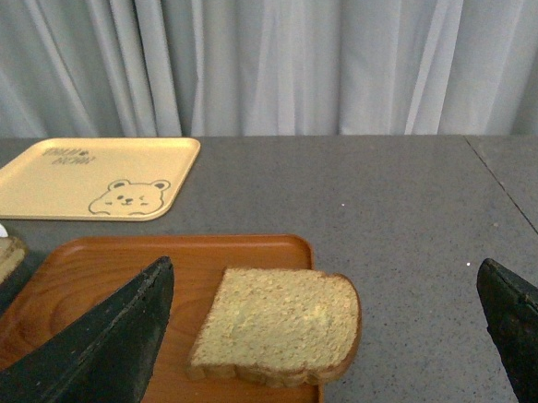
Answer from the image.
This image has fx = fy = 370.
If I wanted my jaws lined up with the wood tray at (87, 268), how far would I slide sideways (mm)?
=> left by 249 mm
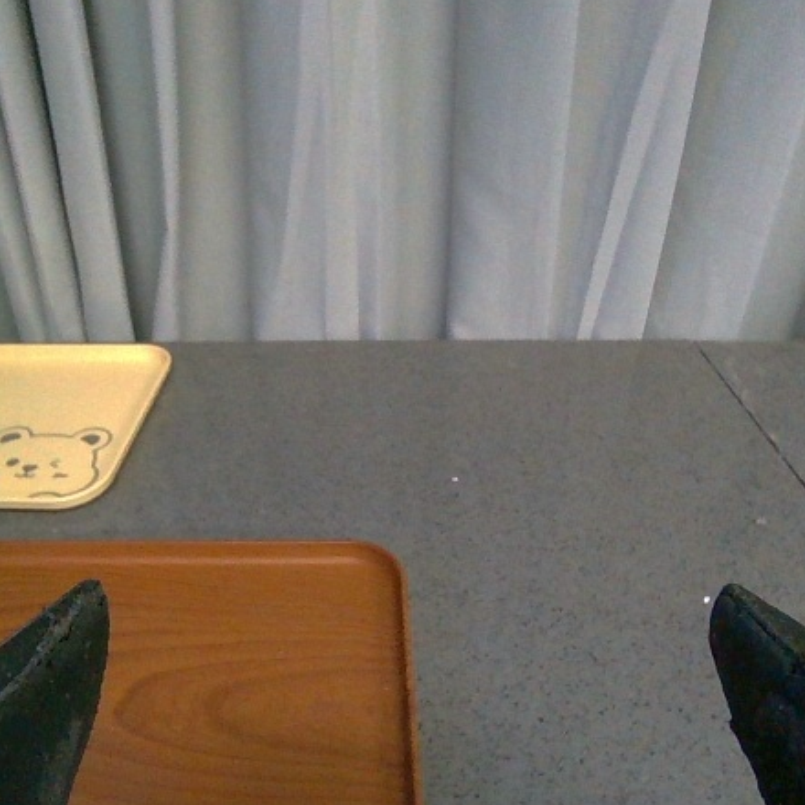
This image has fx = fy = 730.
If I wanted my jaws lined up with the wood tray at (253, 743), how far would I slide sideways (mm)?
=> left by 54 mm
